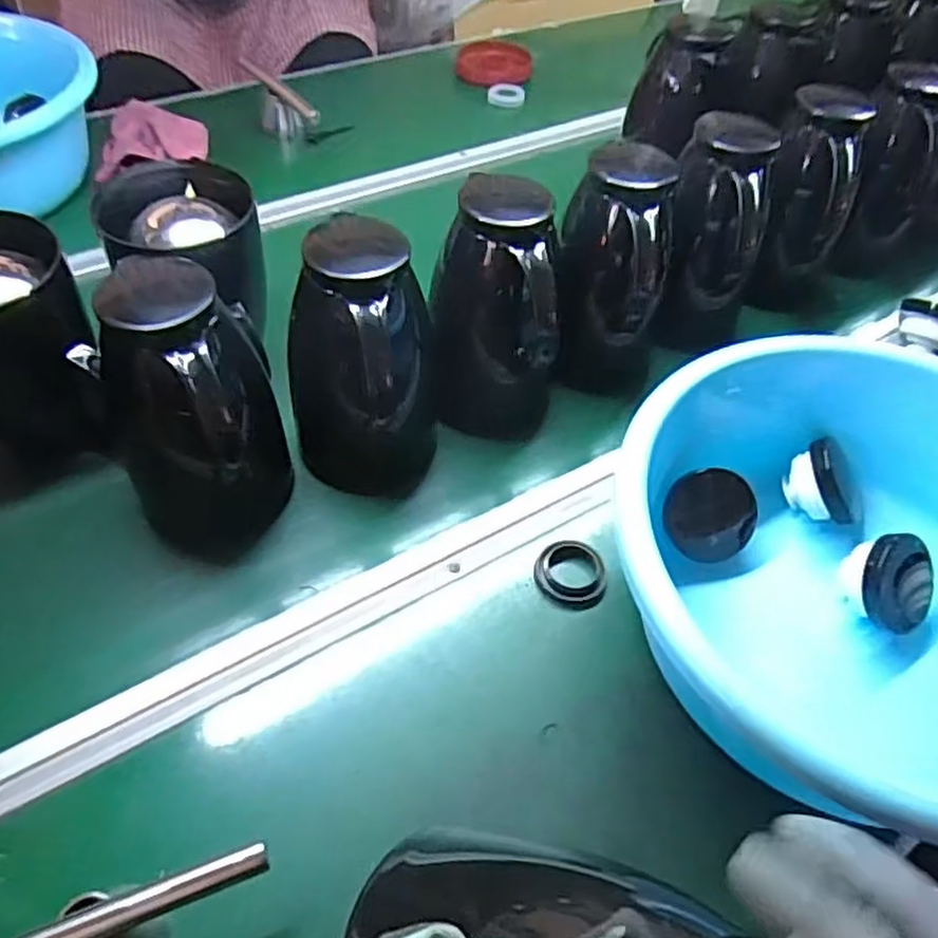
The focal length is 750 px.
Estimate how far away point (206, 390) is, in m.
0.500
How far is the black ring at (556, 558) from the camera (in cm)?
61.1
